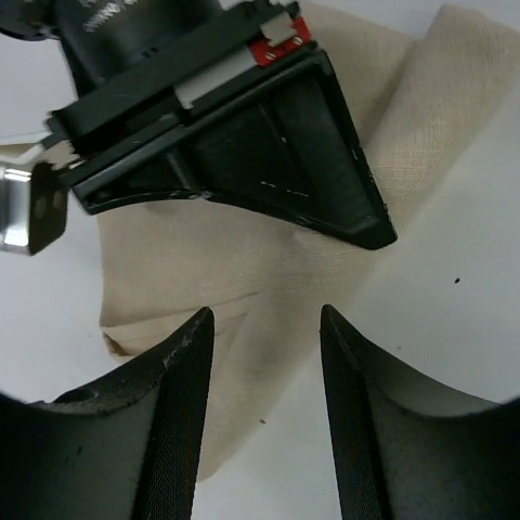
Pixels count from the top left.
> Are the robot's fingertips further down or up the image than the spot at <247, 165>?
In the image, the robot's fingertips appear further down.
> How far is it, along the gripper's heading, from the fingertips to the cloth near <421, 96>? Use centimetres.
Roughly 10.3cm ahead of the tips.
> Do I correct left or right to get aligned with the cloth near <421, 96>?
The answer is right.
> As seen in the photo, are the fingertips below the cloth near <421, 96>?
Yes.
